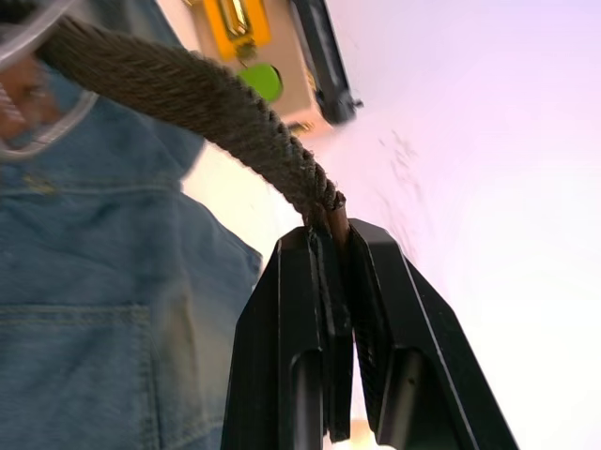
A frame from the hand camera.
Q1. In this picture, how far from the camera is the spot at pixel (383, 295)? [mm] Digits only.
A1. 65

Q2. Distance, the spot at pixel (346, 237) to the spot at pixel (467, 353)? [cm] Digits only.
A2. 3.4

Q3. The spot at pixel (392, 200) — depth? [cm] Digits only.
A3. 58.9

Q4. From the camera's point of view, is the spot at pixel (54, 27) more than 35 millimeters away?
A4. yes

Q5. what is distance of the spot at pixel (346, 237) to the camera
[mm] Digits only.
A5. 83

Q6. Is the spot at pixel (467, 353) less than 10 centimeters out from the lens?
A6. yes

